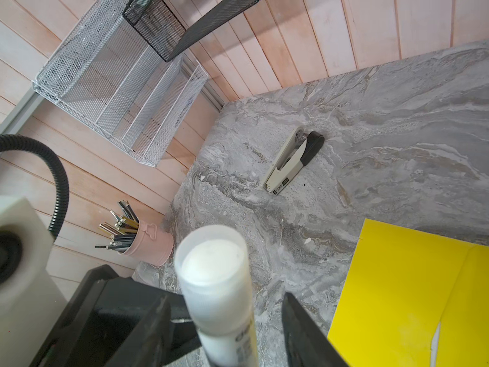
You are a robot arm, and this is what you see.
The stapler @ 300,147 is, relative to the gripper in this image, on the right.
Against the white glue stick @ 234,343, in depth from the camera, the stapler @ 300,147 is farther.
Considering only the image's vertical axis, the way the white glue stick @ 234,343 lies from the stapler @ 300,147 is down.
